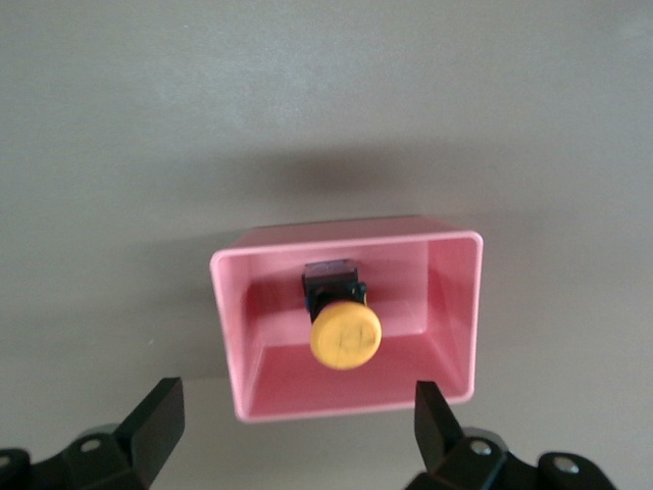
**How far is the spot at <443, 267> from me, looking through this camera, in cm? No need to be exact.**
around 26 centimetres

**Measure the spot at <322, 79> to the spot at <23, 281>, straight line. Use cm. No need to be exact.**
around 25 centimetres

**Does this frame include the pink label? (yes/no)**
no

